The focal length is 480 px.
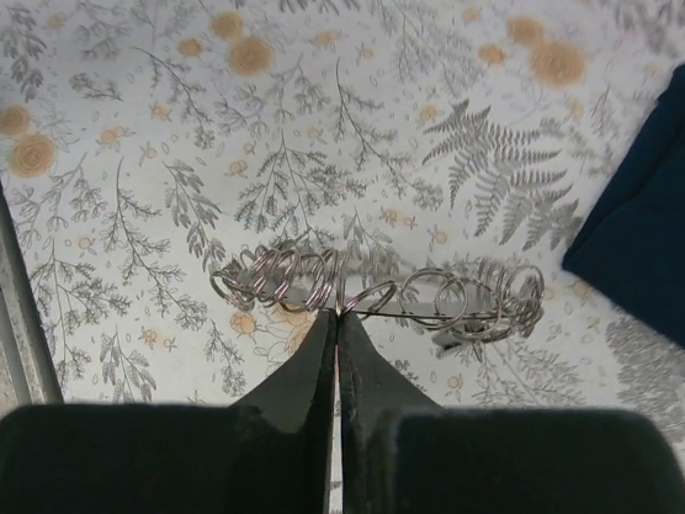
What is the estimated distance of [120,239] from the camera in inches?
14.87

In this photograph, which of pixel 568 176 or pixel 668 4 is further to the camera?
pixel 668 4

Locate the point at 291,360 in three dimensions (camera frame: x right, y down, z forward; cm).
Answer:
(-1.1, 2.2, 10.2)

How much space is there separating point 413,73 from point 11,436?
1.384 feet

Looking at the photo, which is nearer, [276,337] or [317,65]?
[276,337]

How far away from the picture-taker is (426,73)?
1.345 ft

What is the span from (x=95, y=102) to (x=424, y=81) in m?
0.283

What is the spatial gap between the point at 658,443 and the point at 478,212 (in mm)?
354

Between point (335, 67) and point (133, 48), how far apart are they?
182mm

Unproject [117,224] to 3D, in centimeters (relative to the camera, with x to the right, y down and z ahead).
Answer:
(-17.8, -2.5, 38.1)

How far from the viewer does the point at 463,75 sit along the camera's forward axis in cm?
40.8

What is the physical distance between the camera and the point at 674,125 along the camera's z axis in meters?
0.371

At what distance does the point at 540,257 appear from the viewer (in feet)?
1.187

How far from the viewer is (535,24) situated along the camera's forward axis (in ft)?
1.379

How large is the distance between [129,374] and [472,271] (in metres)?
0.263

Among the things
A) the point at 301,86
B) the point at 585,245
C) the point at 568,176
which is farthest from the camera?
the point at 301,86

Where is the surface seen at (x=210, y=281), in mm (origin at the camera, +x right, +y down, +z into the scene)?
(-100, 19, 365)

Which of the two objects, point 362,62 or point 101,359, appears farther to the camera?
point 362,62

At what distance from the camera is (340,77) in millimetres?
412

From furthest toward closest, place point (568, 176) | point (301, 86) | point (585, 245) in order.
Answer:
point (301, 86) → point (568, 176) → point (585, 245)

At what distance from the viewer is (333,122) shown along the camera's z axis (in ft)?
1.312

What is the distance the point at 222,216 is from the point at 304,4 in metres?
0.213

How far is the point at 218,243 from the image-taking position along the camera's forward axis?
374 millimetres
